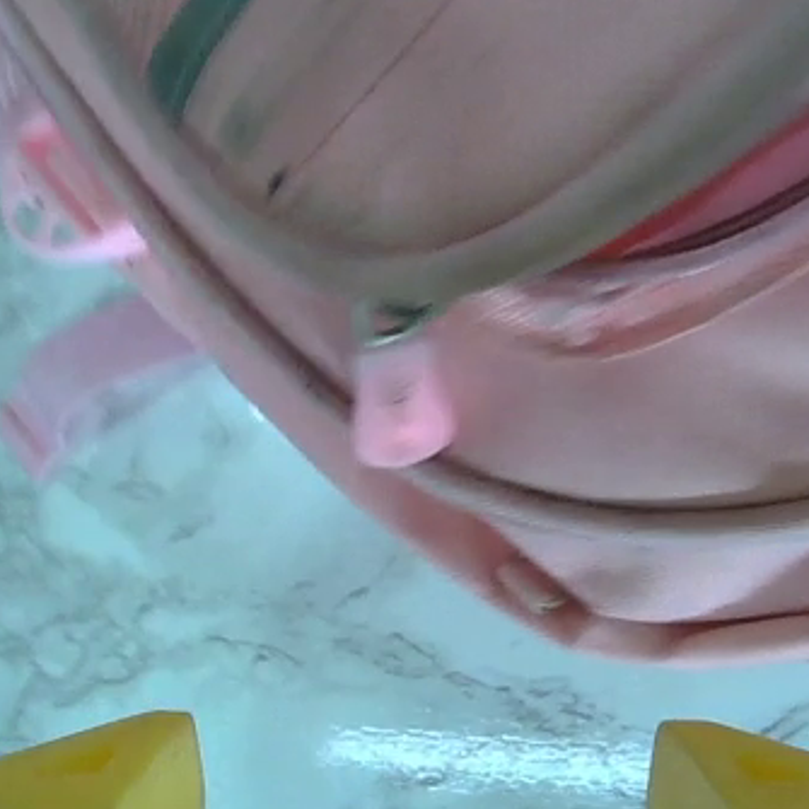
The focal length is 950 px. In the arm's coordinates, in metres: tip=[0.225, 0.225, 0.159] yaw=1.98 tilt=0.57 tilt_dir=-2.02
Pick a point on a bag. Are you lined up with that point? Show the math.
Bag: at (786, 346)
Where the gripper would land: (588, 622)
Error right in the image ≈ 0.032 m
Error up in the image ≈ 0.043 m
Image right, in the arm's axes = (cos(yaw), sin(yaw)) = (cos(1.98), sin(1.98)) = (-0.398, 0.917)
Image up, in the arm's axes = (-sin(yaw), cos(yaw)) = (-0.917, -0.398)
Move = error right · image right + error up · image up = 0.032 · (-0.398, 0.917) + 0.043 · (-0.917, -0.398) = (-0.052, 0.012) m
Target = tip + move = (0.225, 0.225) + (-0.052, 0.012) = (0.173, 0.237) m
Distance to move = √((-0.052)² + 0.012²) = 0.053 m
Lined up (within 0.02 m)? 0.053 ≥ 0.02, so no
